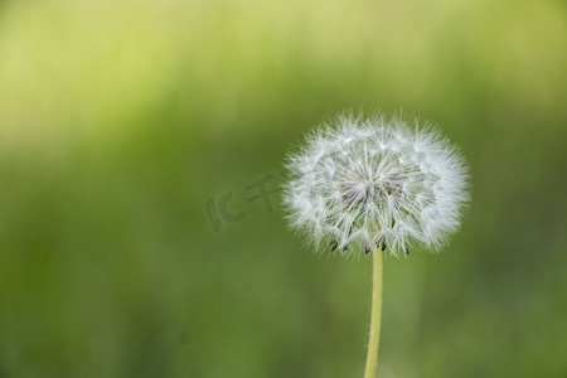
Relative to the camera, the dandelion seed seen at (376, 185) sits at a depth of 23.8 centimetres.
The longest visible dimension of the dandelion seed seen at (376, 185) is 4.4 centimetres.
